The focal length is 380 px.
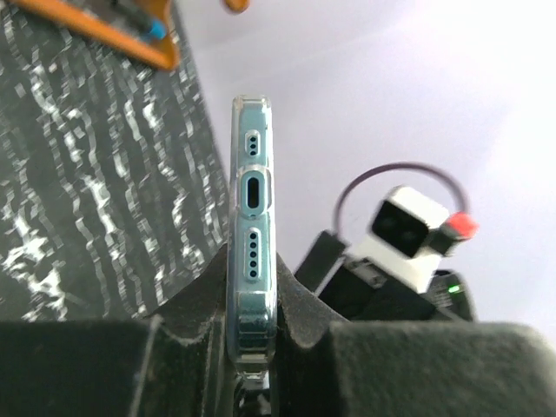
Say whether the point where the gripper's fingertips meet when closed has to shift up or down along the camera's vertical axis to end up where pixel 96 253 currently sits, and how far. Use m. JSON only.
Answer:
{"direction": "down", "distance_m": 0.025}

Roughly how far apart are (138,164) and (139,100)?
10.3 cm

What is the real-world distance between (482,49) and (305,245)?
0.484 m

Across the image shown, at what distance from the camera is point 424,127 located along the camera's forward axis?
719mm

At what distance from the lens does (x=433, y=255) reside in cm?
28.6

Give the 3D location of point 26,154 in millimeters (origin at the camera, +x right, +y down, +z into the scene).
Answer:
(-217, -47, 310)

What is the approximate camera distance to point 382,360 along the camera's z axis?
33 millimetres

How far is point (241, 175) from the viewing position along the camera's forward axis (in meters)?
0.102

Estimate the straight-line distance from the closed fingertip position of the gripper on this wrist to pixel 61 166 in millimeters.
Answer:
282

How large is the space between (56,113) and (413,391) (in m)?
0.411

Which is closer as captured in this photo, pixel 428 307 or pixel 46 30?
pixel 428 307

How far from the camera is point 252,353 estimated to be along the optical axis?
92mm

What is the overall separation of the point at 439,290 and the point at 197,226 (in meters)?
0.374

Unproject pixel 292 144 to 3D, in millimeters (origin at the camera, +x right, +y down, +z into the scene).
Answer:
(28, -131, 775)

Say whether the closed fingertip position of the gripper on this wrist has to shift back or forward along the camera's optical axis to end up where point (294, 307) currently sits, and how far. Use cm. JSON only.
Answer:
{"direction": "back", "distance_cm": 6.1}

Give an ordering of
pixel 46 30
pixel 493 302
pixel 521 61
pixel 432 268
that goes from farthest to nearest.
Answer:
pixel 493 302 → pixel 521 61 → pixel 46 30 → pixel 432 268

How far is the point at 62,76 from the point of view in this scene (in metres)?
0.375

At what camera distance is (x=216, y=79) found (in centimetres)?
78.9

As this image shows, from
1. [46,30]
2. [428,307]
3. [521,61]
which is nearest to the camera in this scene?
[428,307]

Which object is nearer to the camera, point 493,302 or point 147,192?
point 147,192

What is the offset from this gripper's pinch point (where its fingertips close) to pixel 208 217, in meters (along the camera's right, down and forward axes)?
(-0.109, -0.004, 0.487)

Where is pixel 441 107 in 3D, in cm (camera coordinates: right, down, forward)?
(30.1, -18.7, 70.8)

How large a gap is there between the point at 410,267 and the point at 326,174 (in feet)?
1.622

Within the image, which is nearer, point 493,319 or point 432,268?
point 432,268

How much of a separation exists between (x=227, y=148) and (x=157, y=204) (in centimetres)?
32.5

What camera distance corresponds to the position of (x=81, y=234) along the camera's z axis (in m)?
0.347

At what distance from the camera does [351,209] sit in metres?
0.768
